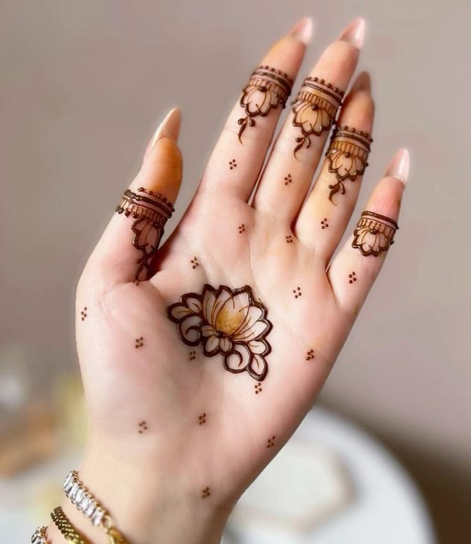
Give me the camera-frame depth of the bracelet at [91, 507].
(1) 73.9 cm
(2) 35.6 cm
(2)

